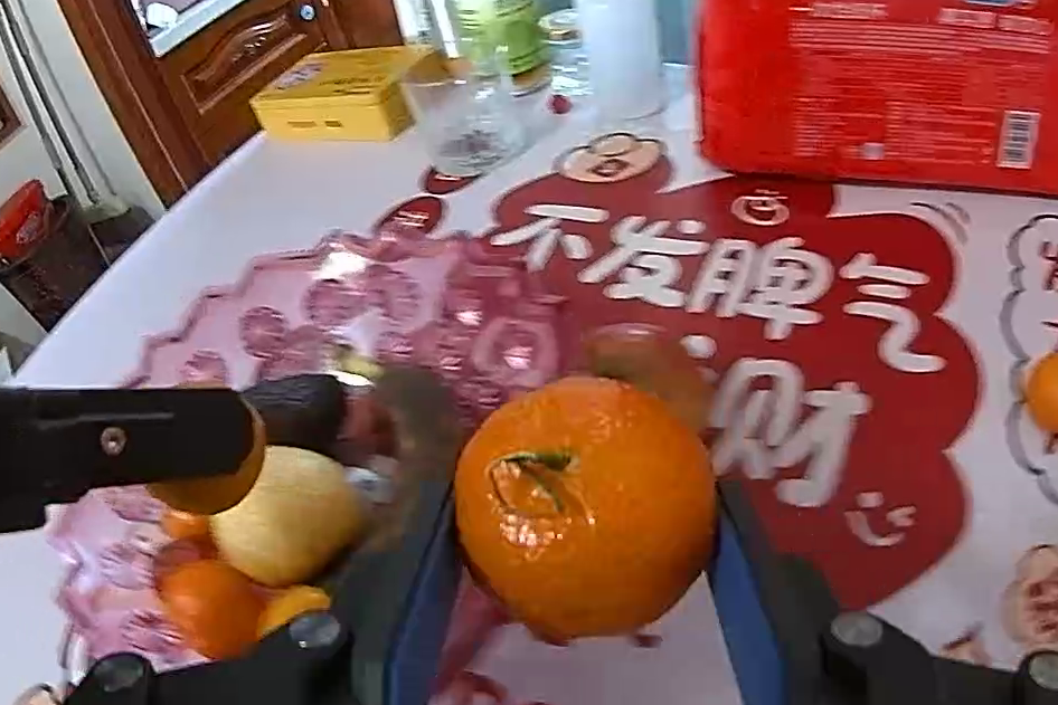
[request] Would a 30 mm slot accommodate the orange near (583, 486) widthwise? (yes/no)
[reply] no
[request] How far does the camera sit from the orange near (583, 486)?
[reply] Depth: 10.2 cm.
